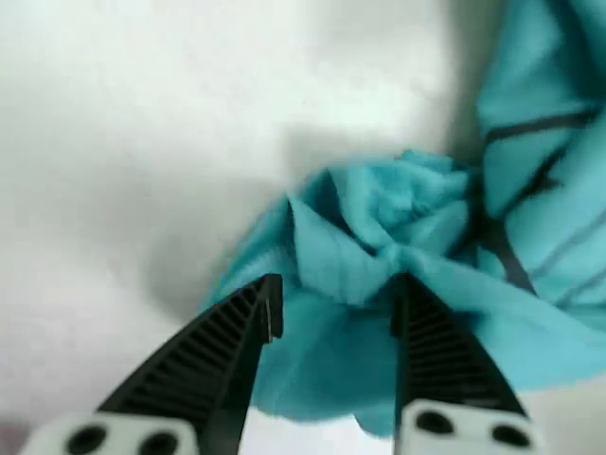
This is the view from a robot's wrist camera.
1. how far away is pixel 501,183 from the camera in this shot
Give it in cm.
Roughly 13.0 cm.
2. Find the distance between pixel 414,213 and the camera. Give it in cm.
Roughly 13.8 cm.
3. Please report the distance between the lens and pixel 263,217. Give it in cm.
Roughly 14.8 cm.
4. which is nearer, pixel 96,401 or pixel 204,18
Pixel 204,18.
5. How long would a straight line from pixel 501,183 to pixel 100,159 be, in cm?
Roughly 12.7 cm.
